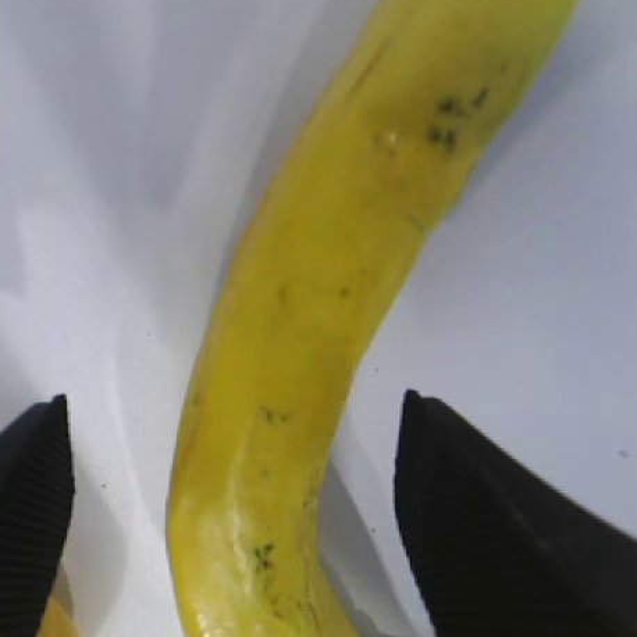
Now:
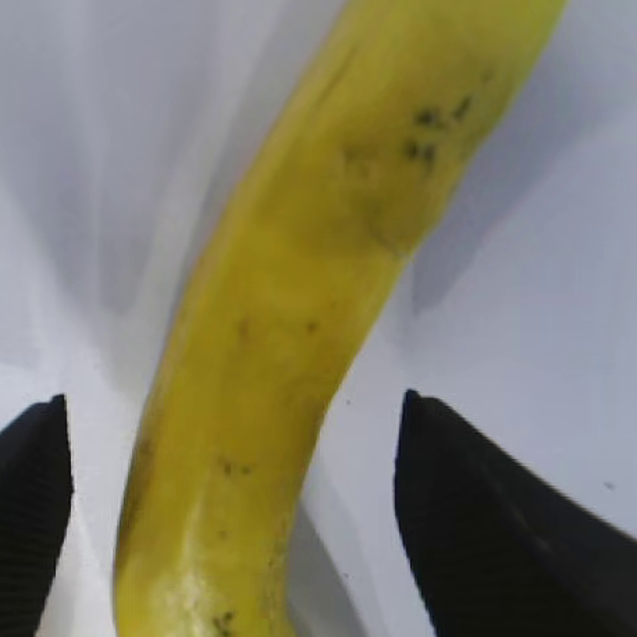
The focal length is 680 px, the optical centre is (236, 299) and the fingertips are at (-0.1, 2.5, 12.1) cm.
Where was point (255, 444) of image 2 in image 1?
[292, 395]
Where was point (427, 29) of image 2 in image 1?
[449, 26]
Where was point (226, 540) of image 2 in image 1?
[267, 478]
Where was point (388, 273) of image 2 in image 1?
[412, 246]
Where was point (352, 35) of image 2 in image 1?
[383, 32]
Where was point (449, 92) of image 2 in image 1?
[469, 83]
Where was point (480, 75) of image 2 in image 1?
[496, 68]
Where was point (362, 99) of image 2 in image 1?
[391, 89]
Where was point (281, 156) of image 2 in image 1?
[319, 139]
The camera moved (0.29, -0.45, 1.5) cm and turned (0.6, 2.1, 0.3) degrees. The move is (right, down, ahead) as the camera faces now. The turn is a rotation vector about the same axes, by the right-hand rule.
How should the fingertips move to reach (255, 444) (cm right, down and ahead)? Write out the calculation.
Match in image 1: (292, 395)
Lens distortion: small
Without the rotation = (292, 395) rotated by (-0.6, -2.1, -0.3) degrees = (268, 402)
Shift in y = 402 - 444 = -42 px
Pixels from centre = 402 - 299 = 103 px
Depth = (focal length * move down - pixels from centre * move ahead) / shift = (680 * (-0.45) - 103 * 1.5) / (-42) = (-306 - 154.5) / (-42) = -460.5 / (-42) = 11.0 cm
Right of the camera = (x - centre x) * depth / focal length = (255 - 236) * 11.0 / 680 = 0.3 cm
Down from the camera = (y - centre y) * depth / focal length = (444 - 299) * 11.0 / 680 = 2.3 cm
Offset = (right, down, depth) - fingertips = (0.3, 2.3, 11.0) - (-0.1, 2.5, 12.1) = (0.4, -0.2, -1.1) cm
Is that point where the fingertips would close? yes
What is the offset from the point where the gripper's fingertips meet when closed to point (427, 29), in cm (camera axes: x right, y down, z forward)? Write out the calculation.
Match in image 1: (449, 26)
Lens distortion: small
Without the rotation = (449, 26) rotated by (-0.6, -2.1, -0.3) degrees = (420, 36)
Shift in x = 420 - 427 = -7 px, too small to triangulate
Depth by eye ~ 10.3 cm
Right of the camera = (x - centre x) * depth / focal length = (427 - 236) * 10.3 / 680 = 2.9 cm
Down from the camera = (y - centre y) * depth / focal length = (29 - 299) * 10.3 / 680 = -4.1 cm
Offset = (right, down, depth) - fingertips = (2.9, -4.1, 10.3) - (-0.1, 2.5, 12.1) = (3.0, -6.6, -1.8) cm
Is that point where the fingertips would close? no
